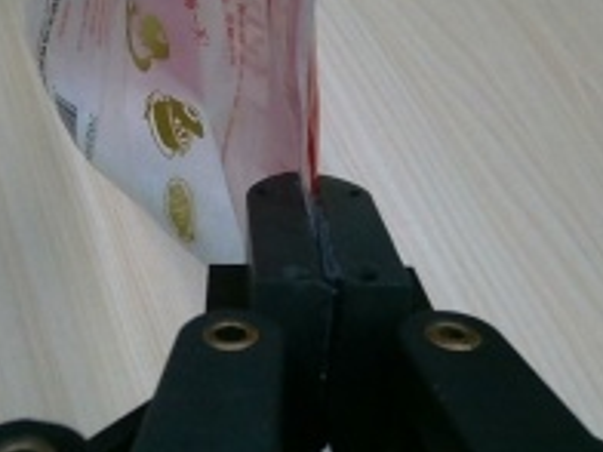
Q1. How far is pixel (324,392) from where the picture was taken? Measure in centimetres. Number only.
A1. 8.6

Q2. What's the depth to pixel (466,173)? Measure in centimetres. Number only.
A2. 35.4

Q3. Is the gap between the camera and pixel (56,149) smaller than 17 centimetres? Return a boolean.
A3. false

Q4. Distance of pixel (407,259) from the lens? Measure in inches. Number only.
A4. 12.9

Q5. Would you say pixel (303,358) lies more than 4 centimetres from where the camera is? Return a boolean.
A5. true

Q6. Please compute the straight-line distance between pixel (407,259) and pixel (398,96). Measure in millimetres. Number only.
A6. 93

